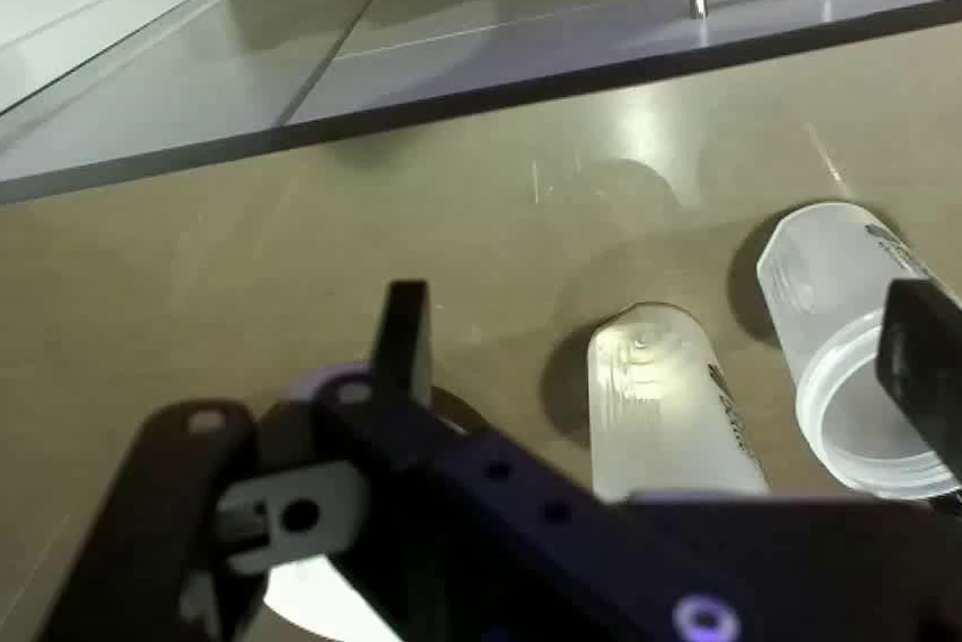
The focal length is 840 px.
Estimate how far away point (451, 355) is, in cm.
49.2
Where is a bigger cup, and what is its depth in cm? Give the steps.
Pixel: (666, 391)
Endpoints: (588, 403), (731, 397)
Span in pixels = √((731 - 588)² + (403 - 397)²) = 143 px
Actual span ≈ 7.2 cm
Distance = focal length · actual span / span in pixels = 840 · 7.2 / 143 = 42.3 cm
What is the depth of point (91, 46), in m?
0.86
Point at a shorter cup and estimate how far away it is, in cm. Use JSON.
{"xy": [834, 299], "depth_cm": 36.5}
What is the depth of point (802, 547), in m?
0.09
